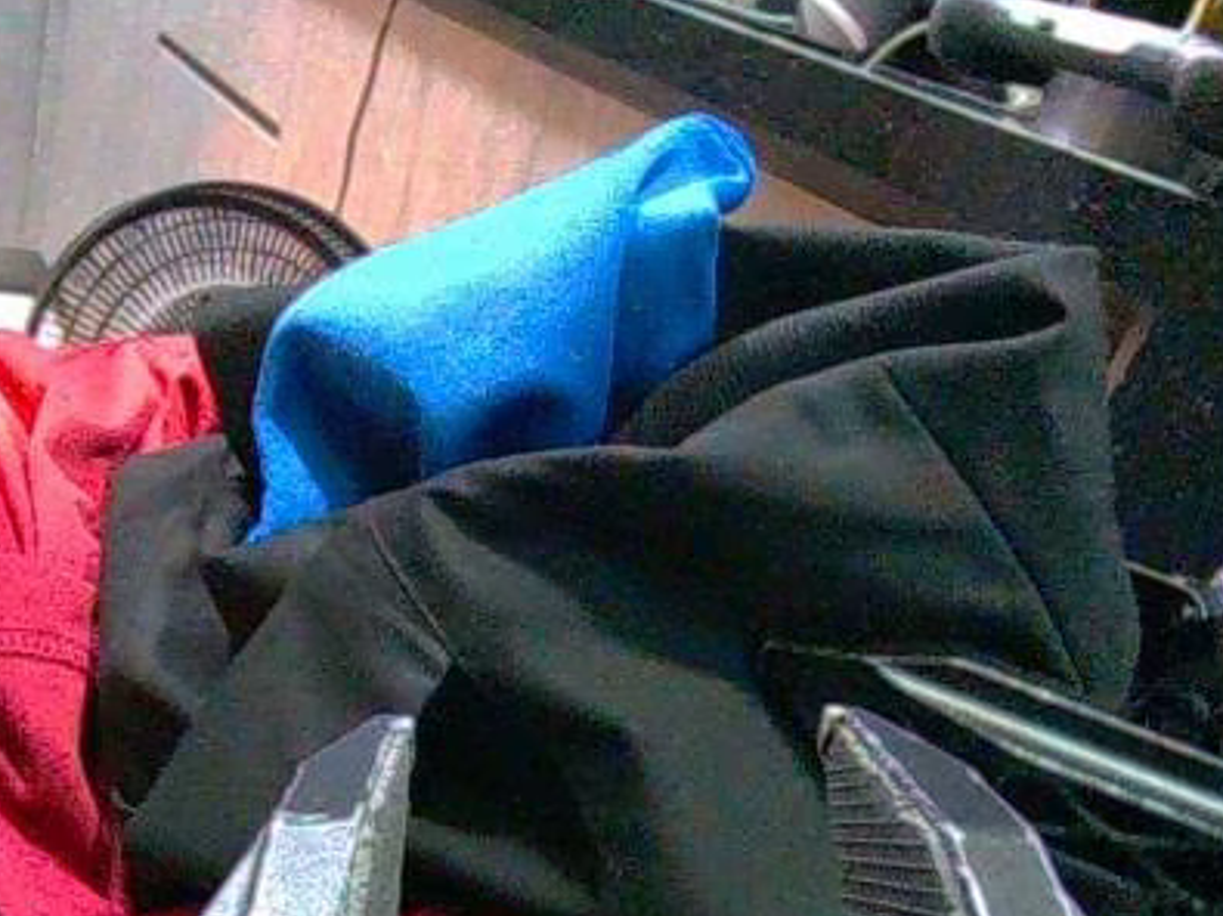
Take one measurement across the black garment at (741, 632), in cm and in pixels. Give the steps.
Real size ~ 20.6 cm
Opposite edges: (103, 632), (1134, 632)
Apparent size = 1134 - 103 = 1031 px
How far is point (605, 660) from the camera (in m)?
0.218
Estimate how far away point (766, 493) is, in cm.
20.7
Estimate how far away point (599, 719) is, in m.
0.214
